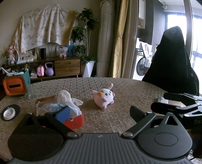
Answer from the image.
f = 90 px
Input: Which sits in front relative to the camera, point (x=120, y=17) or point (x=109, y=103)? Tell me briefly.
Output: Point (x=109, y=103), I think.
Input: Along the viewing direction, how far away is the pink-and-white plush bunny seen at (x=104, y=98)? Tell me briefly.
Output: Roughly 44.3cm.
Input: How far from the camera would you say the white cloth seen at (x=65, y=98) is? Tell me briefly.
Output: The white cloth seen at (x=65, y=98) sits about 35.3cm away.
